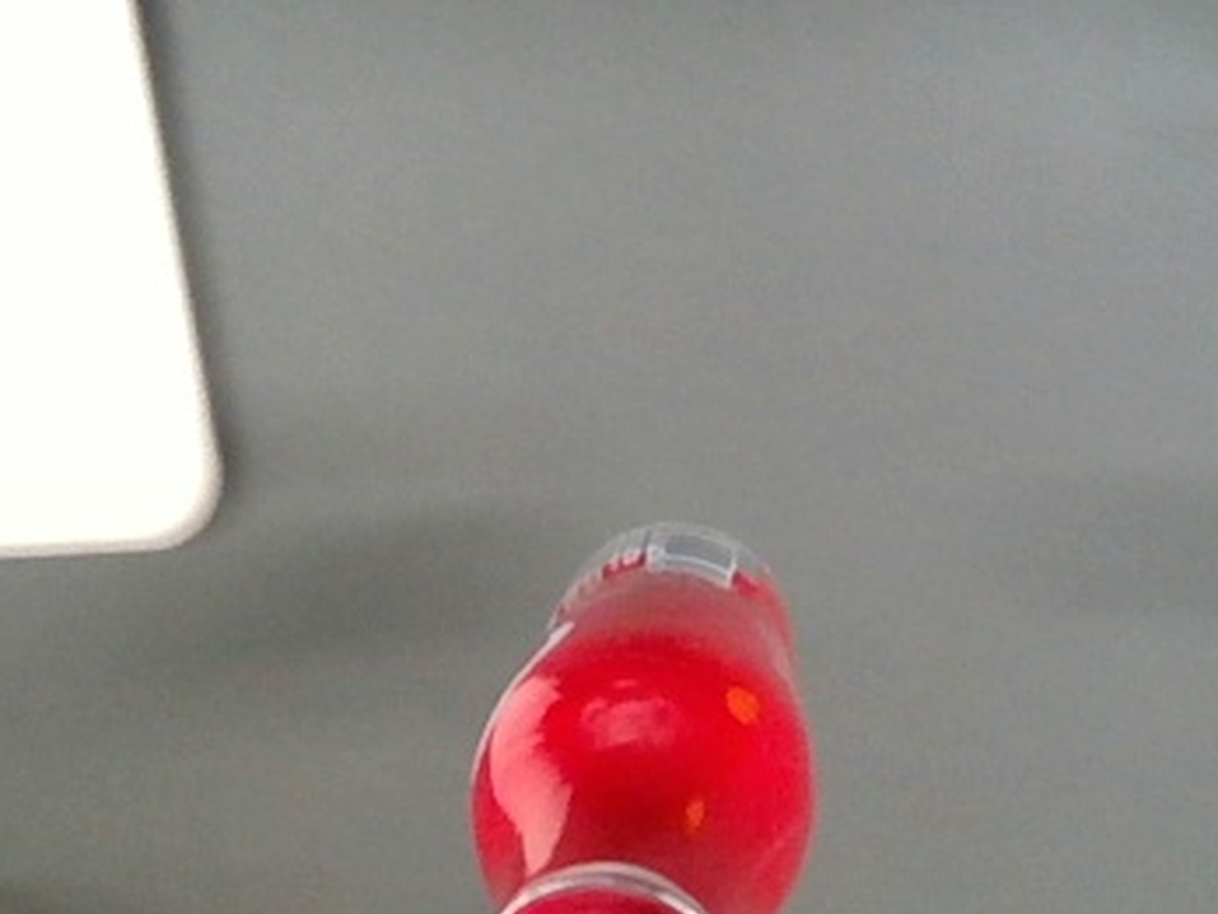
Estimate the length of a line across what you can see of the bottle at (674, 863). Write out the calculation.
Physical span ≈ 4.3 cm
Edge pixels: (482, 851), (797, 872)
Apparent span = √((797 - 482)² + (872 - 851)²) = 316 px
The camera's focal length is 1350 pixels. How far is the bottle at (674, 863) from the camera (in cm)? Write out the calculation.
Depth = focal length × physical span / apparent span = 1350 × 4.3 / 316 = 18.4 cm
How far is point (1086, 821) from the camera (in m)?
0.576
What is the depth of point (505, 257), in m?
0.500
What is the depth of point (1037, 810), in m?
0.574
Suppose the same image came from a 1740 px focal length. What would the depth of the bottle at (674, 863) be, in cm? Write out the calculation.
Depth = focal length × physical span / apparent span = 1740 × 4.3 / 316 = 23.7 cm
